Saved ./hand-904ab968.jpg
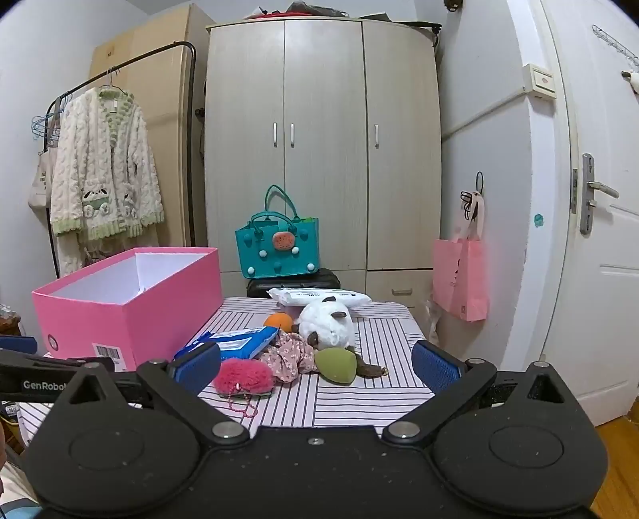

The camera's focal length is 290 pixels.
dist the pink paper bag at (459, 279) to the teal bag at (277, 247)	65.3 centimeters.
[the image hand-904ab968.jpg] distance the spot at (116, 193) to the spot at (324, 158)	89.6 centimeters.
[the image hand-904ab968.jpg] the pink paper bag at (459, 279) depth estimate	92.3 centimeters.
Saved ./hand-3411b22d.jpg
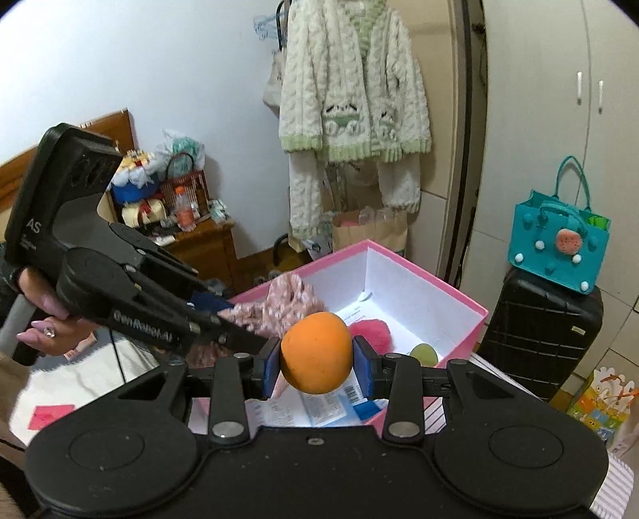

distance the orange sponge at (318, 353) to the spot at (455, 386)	6.6 centimeters.
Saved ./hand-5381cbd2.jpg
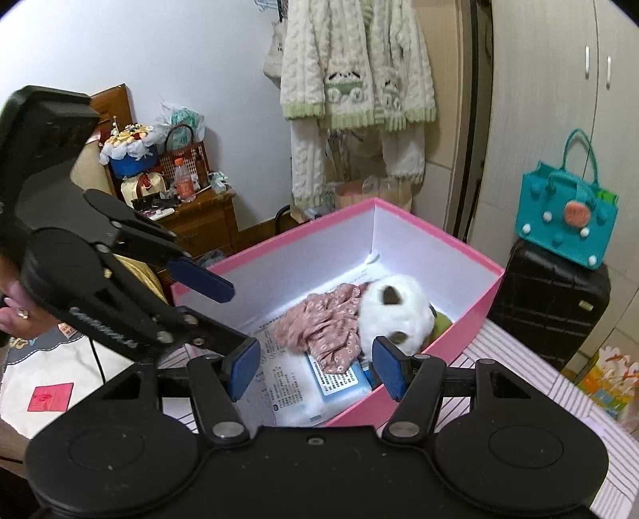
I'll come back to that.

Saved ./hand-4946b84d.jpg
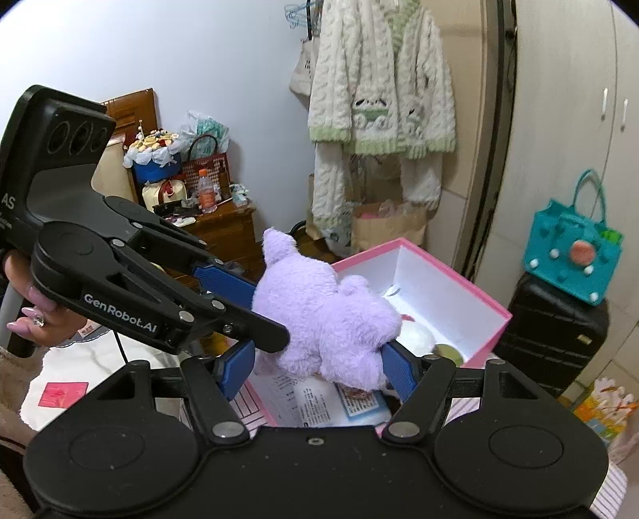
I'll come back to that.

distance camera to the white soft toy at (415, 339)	29.4 centimeters.
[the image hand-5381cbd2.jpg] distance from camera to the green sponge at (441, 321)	31.6 centimeters.
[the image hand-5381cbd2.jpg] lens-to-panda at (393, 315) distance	24.4 centimeters.
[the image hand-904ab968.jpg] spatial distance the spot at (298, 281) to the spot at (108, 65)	173.7 centimeters.
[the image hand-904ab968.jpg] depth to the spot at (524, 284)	65.6 centimeters.
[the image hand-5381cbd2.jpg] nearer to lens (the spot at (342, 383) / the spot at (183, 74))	The spot at (342, 383).
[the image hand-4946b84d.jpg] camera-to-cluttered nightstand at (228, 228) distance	113.5 centimeters.
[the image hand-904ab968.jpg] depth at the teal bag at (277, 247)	107.4 centimeters.
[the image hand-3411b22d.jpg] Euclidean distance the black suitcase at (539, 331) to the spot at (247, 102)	153.6 centimeters.
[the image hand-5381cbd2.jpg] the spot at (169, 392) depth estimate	8.7 centimeters.
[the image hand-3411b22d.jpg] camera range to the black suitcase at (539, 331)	68.0 centimeters.
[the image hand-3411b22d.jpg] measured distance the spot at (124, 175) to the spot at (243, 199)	69.3 centimeters.
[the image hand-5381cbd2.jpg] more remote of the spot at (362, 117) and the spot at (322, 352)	The spot at (362, 117).
